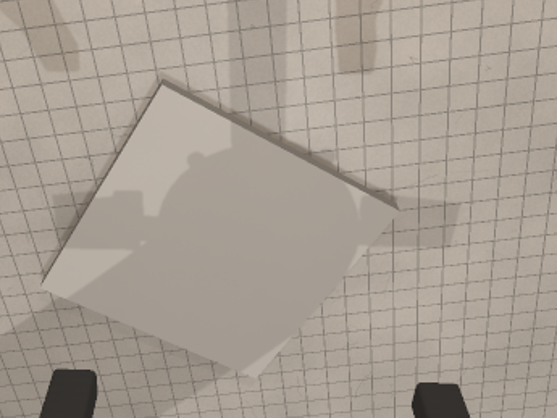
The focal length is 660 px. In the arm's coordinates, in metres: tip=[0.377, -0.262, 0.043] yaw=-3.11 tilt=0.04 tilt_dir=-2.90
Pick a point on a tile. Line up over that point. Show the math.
Tile: at (215, 234)
Spot straight below the gripper: (239, 188)
Error right in the picture ≈ -0.007 m
Error up in the picture ≈ -0.017 m
Picture right, in the arm's axes = (cos(yaw), sin(yaw)) = (cos(-3.11), sin(-3.11)) = (-1.000, -0.032)
Picture up, in the arm's axes = (-sin(yaw), cos(yaw)) = (0.032, -1.000)
Move = error right · picture right + error up · picture up = -0.007 · (-1.000, -0.032) + (-0.017) · (0.032, -1.000) = (0.006, 0.017) m
Goal = tip + move = (0.377, -0.262) + (0.006, 0.017) = (0.383, -0.245) m
Distance to move = √(0.006² + 0.017²) = 0.018 m
Already lined up (within 0.02 m)? 0.018 < 0.02, so yes
